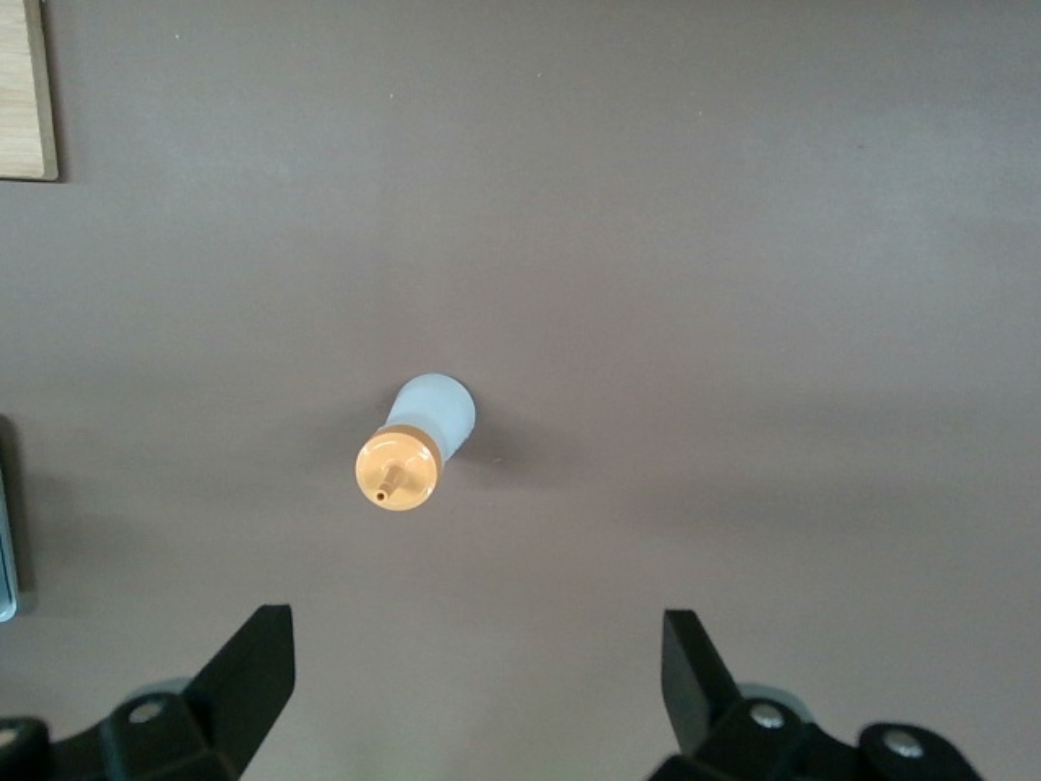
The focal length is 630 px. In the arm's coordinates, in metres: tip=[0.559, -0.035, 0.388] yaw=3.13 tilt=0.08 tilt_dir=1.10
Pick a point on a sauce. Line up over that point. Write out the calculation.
Sauce: pixel (415, 443)
Where the gripper would land: (523, 377)
Offset right in the image ≈ -0.064 m
Offset up in the image ≈ -0.015 m
Image right, in the arm's axes = (cos(yaw), sin(yaw)) = (cos(3.13), sin(3.13)) = (-1.000, 0.012)
Image up, in the arm's axes = (-sin(yaw), cos(yaw)) = (-0.012, -1.000)
Move = offset right * image right + offset up * image up = -0.064 * (-1.000, 0.012) + (-0.015) * (-0.012, -1.000) = (0.064, 0.014) m
New position = tip + move = (0.559, -0.035) + (0.064, 0.014) = (0.623, -0.021) m
Distance to move = sqrt(0.064^2 + 0.014^2) = 0.066 m
Lined up already (within 0.02 m)? 0.066 >= 0.02, so no
